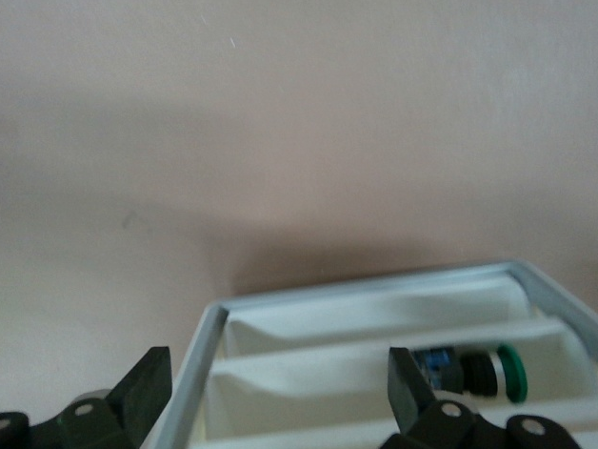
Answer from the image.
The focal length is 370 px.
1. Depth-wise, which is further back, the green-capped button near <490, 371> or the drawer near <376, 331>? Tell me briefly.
Farther: the drawer
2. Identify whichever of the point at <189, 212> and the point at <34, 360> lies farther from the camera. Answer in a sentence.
That would be the point at <34, 360>.
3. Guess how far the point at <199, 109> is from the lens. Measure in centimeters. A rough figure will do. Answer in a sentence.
It's about 29 centimeters away.
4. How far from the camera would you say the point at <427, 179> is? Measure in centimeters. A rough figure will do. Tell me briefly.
Roughly 30 centimeters.
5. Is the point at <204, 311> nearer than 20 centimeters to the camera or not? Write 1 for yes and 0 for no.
0
